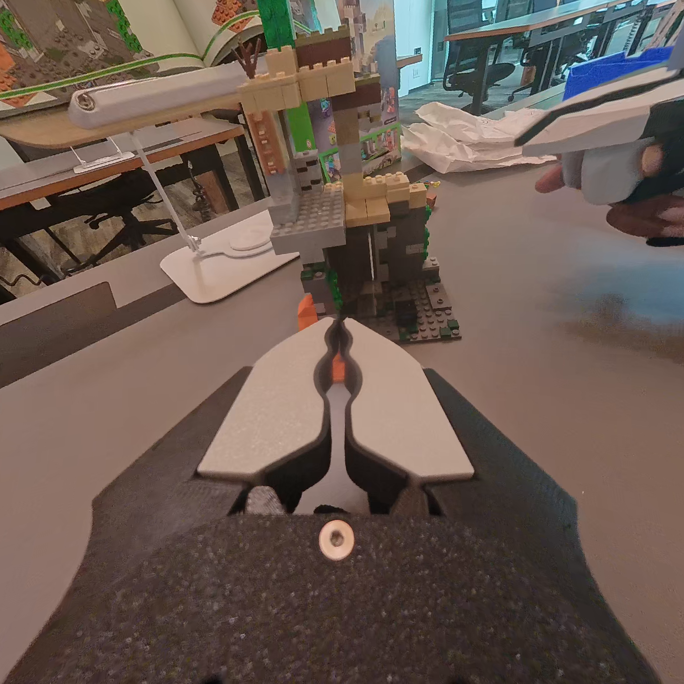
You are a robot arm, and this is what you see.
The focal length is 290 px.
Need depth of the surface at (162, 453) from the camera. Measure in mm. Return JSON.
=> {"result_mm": 66}
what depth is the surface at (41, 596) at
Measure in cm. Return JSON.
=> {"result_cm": 15}
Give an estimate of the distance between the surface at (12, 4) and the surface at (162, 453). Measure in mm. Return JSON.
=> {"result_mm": 344}
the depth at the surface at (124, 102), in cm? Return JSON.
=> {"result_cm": 23}
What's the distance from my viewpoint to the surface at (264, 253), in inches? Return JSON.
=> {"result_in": 14}
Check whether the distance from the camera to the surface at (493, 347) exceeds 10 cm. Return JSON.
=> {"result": true}
